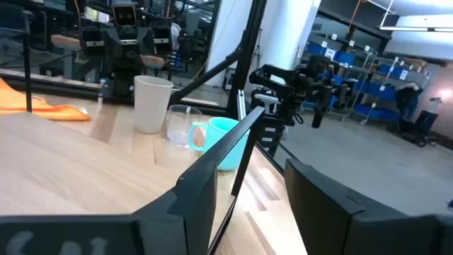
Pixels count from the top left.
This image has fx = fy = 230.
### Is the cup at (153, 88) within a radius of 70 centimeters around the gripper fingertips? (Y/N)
Y

